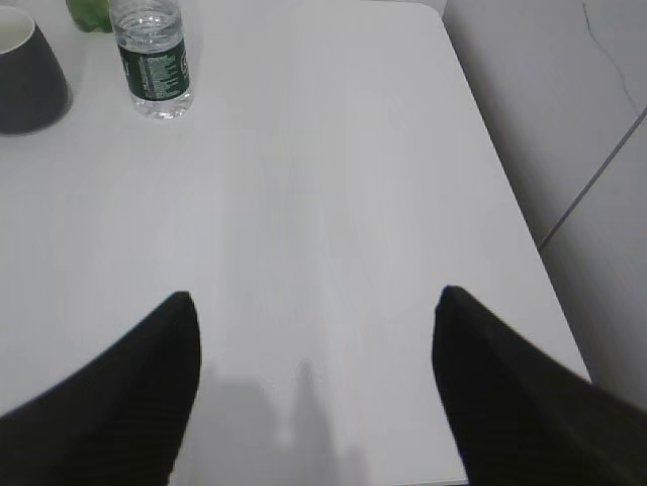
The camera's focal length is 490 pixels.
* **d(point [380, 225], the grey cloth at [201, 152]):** not found
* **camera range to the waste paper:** not visible
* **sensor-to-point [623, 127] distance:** 40.7 cm
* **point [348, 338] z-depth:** 35.7 cm
